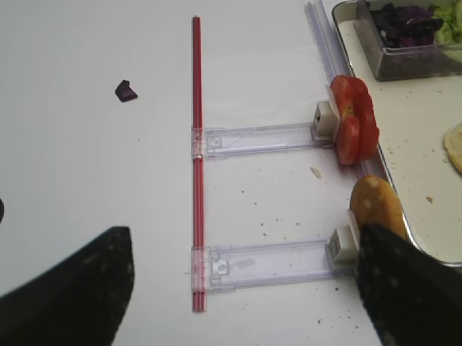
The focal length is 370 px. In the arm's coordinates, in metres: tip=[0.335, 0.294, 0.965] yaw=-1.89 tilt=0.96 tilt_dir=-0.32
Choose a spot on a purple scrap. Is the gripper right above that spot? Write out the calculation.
Purple scrap: at (127, 91)
Where the gripper would land: (242, 345)
Error right in the picture ≈ -0.140 m
Error up in the picture ≈ 0.286 m
Picture right, in the arm's axes = (cos(yaw), sin(yaw)) = (cos(-1.89), sin(-1.89)) = (-0.314, -0.949)
Picture up, in the arm's axes = (-sin(yaw), cos(yaw)) = (0.949, -0.314)
Move = error right × picture right + error up × picture up = -0.140 × (-0.314, -0.949) + 0.286 × (0.949, -0.314) = (0.315, 0.043) m
New position = tip + move = (0.335, 0.294) + (0.315, 0.043) = (0.650, 0.337) m
Length of the move = √(0.315² + 0.043²) = 0.318 m
Lined up (within 0.02 m)? 0.318 ≥ 0.02, so no
